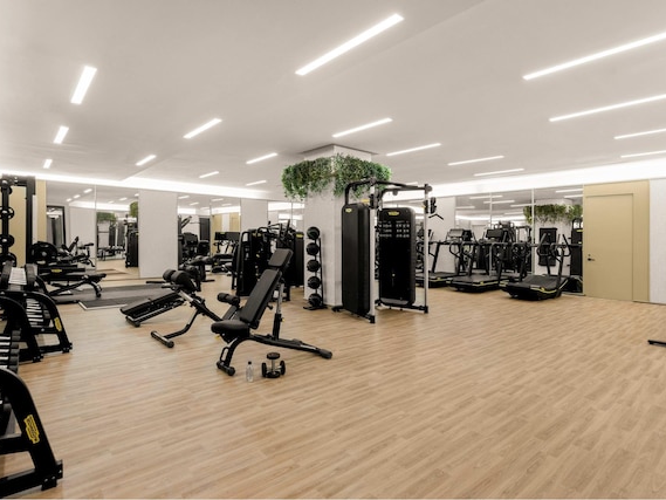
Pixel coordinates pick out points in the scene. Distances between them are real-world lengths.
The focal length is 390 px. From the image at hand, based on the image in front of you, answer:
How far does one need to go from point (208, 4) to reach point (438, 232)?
1078 centimetres

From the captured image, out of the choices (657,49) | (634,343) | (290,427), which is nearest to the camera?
(290,427)

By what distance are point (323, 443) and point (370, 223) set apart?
3.82m

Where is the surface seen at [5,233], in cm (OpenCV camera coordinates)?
(-513, -26, 611)

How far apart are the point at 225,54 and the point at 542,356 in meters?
4.26

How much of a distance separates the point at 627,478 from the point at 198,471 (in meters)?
2.20

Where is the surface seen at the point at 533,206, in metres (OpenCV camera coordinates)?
(5.07, -1.10, 9.96)

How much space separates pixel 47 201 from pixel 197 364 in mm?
10477

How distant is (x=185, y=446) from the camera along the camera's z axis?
227 centimetres

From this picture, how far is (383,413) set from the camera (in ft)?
8.91

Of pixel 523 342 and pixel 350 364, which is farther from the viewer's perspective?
pixel 523 342

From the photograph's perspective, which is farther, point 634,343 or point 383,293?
point 383,293

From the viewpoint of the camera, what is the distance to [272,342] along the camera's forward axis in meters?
3.85

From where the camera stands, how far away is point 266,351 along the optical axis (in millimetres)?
4169

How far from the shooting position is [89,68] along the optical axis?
3809 millimetres

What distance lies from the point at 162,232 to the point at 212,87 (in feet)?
27.3

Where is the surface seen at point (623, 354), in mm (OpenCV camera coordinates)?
(3085, 1107, 4182)

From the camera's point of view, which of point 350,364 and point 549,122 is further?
point 549,122

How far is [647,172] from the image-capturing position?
801 cm

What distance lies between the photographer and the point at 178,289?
4620mm

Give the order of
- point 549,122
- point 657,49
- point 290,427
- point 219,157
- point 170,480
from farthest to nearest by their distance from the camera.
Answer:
point 219,157
point 549,122
point 657,49
point 290,427
point 170,480

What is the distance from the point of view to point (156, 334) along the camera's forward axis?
467 centimetres

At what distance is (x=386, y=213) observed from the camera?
6.78 m
